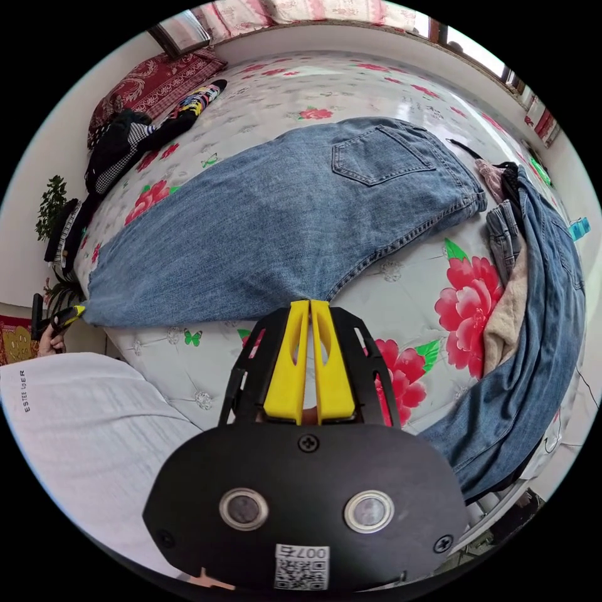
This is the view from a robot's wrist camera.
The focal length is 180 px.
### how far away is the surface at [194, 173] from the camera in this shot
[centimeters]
31.6 centimeters

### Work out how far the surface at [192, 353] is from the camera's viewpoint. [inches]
10.4 inches

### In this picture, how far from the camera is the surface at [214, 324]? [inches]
10.4 inches

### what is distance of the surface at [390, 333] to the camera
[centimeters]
23.6 centimeters

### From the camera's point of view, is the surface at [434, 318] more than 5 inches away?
Yes

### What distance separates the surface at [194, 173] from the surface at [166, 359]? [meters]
0.436 meters

